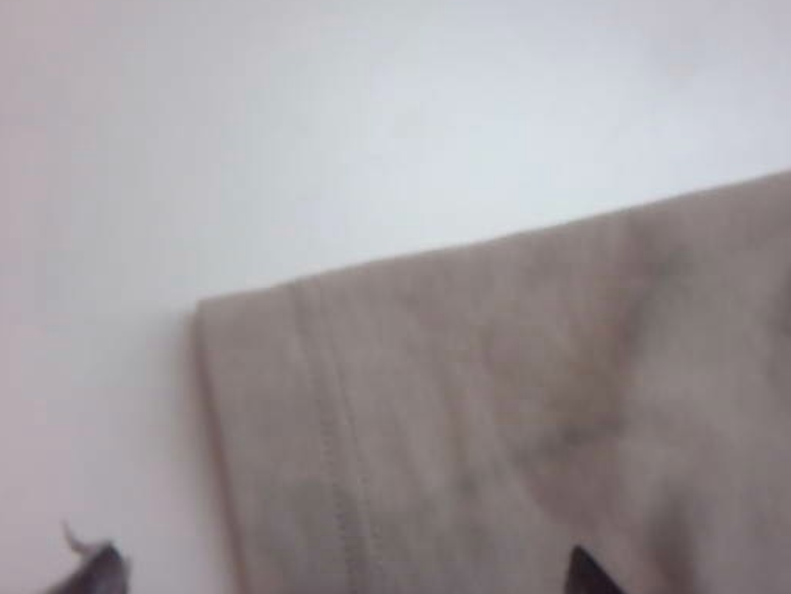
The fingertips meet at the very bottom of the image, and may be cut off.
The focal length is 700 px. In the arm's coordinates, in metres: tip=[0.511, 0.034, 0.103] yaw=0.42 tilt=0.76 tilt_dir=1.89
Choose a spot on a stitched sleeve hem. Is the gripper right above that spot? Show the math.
Stitched sleeve hem: pixel (341, 489)
Where the gripper would land: (338, 532)
Gap right in the image ~ 0.000 m
Gap up in the image ~ 0.009 m
Image right, in the arm's axes = (cos(yaw), sin(yaw)) = (cos(0.42), sin(0.42)) = (0.913, 0.408)
Image up, in the arm's axes = (-sin(yaw), cos(yaw)) = (-0.408, 0.913)
Move = gap right * image right + gap up * image up = 0.000 * (0.913, 0.408) + 0.009 * (-0.408, 0.913) = (-0.004, 0.008) m
New position = tip + move = (0.511, 0.034) + (-0.004, 0.008) = (0.507, 0.042) m
Length of the move = sqrt((-0.004)**2 + 0.008**2) = 0.009 m
Lined up (within 0.02 m)? 0.009 < 0.02, so yes
